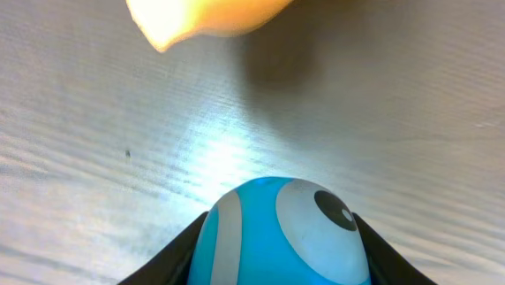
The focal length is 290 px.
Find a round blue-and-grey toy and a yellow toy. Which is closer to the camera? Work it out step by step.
Round blue-and-grey toy: pixel (280, 237), depth: about 6.6 cm
Yellow toy: pixel (188, 1), depth: about 9.9 cm
Comparison: 6.6 < 9.9
Closer to the camera: round blue-and-grey toy
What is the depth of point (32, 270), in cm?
19.1
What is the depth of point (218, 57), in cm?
15.7
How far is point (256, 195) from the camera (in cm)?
7.9
